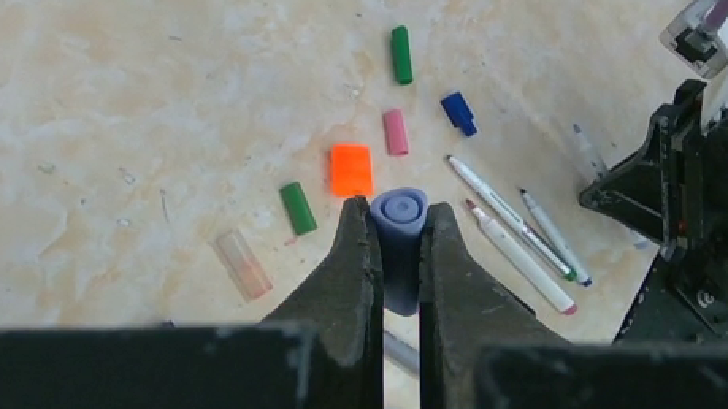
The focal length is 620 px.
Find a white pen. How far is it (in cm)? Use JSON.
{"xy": [532, 271], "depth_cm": 43.5}
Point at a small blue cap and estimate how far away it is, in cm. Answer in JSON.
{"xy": [454, 105], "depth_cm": 45.2}
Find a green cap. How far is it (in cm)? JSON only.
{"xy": [298, 213], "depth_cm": 36.9}
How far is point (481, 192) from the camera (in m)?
0.44
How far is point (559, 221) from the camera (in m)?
0.47
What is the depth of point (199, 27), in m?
0.38
